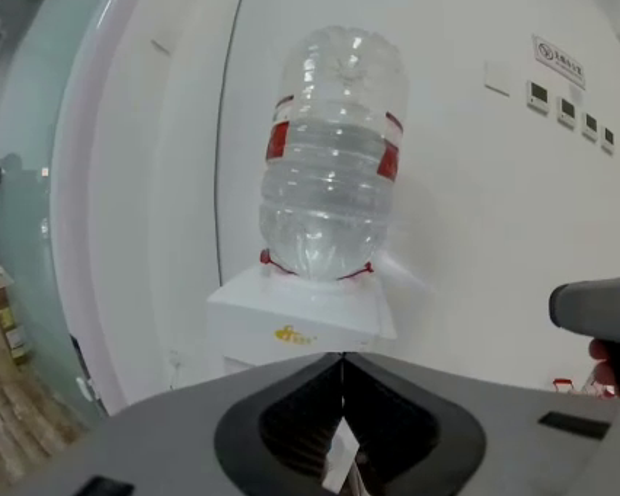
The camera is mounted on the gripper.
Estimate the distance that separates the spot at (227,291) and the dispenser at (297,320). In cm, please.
13.6 cm
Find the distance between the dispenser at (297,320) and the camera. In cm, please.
31.6 cm
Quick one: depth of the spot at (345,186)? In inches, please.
12.2 in
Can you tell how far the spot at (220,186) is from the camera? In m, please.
0.578 m
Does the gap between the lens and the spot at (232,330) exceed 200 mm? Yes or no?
yes
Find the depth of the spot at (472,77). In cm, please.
41.8 cm
